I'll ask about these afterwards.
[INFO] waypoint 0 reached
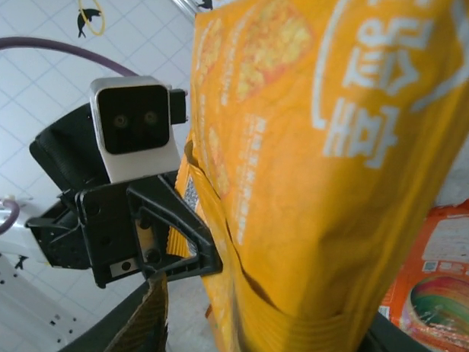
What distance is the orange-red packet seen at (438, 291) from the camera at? Its depth is about 24.4cm.
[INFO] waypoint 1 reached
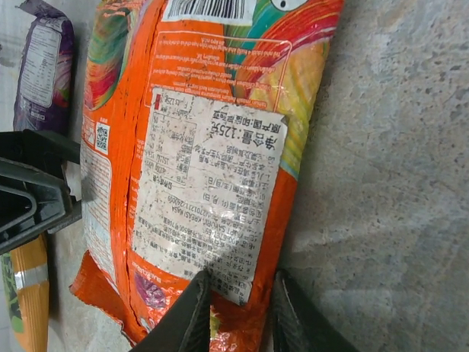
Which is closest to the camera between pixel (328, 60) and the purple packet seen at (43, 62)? Should be pixel (328, 60).
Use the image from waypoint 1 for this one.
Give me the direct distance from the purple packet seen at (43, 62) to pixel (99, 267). Just about 19.1cm.
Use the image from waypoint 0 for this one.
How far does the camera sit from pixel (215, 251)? 12.9cm or so.
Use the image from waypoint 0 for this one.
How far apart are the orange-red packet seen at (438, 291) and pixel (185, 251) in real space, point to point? 21.9cm or so.
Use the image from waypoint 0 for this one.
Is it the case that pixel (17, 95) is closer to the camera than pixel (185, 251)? Nope.
